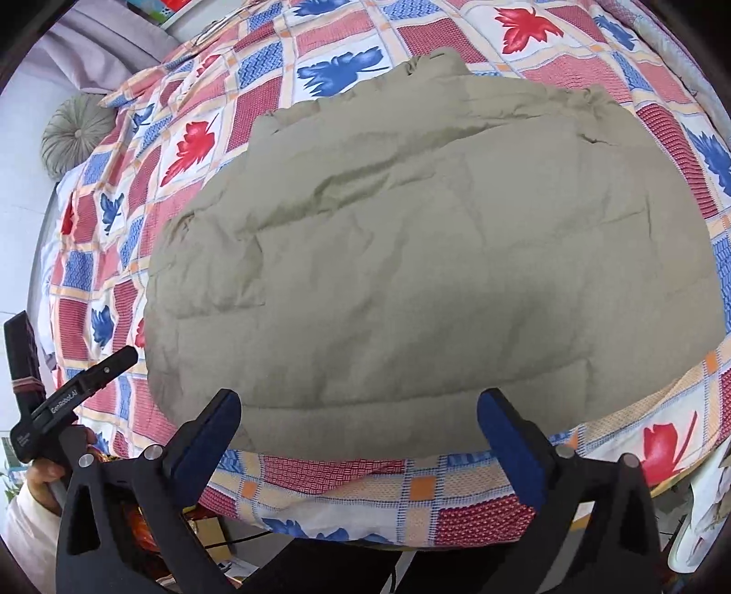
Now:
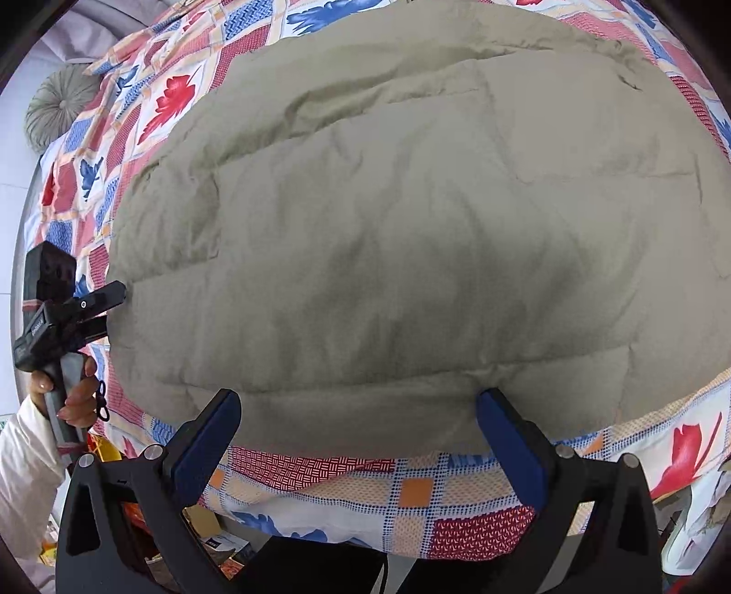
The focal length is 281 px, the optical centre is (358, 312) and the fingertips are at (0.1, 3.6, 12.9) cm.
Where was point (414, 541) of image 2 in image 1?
[423, 529]
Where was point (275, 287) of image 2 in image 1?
[309, 331]
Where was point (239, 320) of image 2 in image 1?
[281, 355]
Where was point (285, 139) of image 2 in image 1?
[314, 214]
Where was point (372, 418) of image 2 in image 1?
[387, 426]
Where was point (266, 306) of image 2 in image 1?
[301, 345]
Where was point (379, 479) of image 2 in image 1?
[392, 480]
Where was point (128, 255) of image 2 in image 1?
[173, 296]
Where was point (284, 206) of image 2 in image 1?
[315, 270]
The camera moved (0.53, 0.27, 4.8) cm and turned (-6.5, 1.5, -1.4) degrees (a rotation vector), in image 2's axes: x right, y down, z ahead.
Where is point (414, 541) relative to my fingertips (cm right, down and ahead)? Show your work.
Match in image 1: (423, 529)
Lens distortion: noticeable, but triangulation still works here
Without the rotation = (423, 529) rotated by (6.5, -1.5, 1.4) degrees = (406, 482)
Parallax in y = 482 - 541 = -59 px
Pixels from centre = 482 - 312 = 170 px
Depth = (focal length * move down - pixels from centre * move ahead) / parallax = (281 * 0.27 - 170 * 4.8) / (-59) = (75.87 - 816) / (-59) = -740.13 / (-59) = 12.5 cm
Right of the camera: about 3.4 cm
Down from the camera: about 13.8 cm
From the fingertips = (right, down, depth) - fingertips = (3.4, 13.8, 12.5) - (0.1, 3.6, 12.9) = (3.3, 10.2, -0.4) cm
Between the fingers? no
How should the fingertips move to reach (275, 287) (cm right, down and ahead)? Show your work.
Match in image 1: (309, 331)
Lens distortion: too large to triangulate
Depth by eye: about 11.7 cm
Right of the camera: about -3.6 cm
Down from the camera: about -1.1 cm
From the fingertips = (right, down, depth) - fingertips = (-3.6, -1.1, 11.7) - (0.1, 3.6, 12.9) = (-3.7, -4.7, -1.2) cm
Between the fingers? no
